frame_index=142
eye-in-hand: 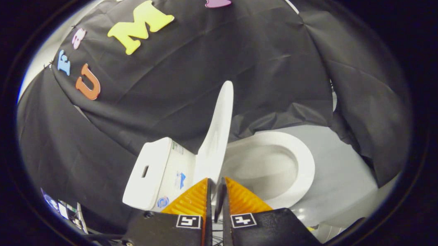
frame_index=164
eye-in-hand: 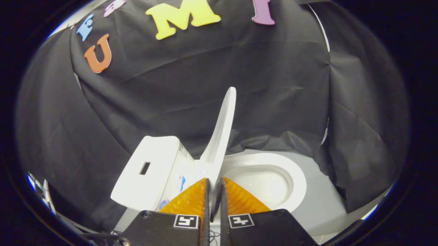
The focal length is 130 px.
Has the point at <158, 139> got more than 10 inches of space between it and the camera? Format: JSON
{"estimate": true}
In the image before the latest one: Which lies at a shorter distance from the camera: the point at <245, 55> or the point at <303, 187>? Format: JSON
{"estimate": "point at <303, 187>"}
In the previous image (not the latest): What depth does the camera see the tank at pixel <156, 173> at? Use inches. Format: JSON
{"estimate_in": 16.1}
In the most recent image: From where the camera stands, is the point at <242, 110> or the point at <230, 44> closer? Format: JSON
{"estimate": "point at <230, 44>"}
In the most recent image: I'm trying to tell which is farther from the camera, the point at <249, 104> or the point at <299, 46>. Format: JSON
{"estimate": "point at <249, 104>"}
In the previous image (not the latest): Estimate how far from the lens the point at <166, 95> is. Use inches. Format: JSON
{"estimate_in": 36.7}
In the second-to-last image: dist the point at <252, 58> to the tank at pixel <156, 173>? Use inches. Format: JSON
{"estimate_in": 35.7}
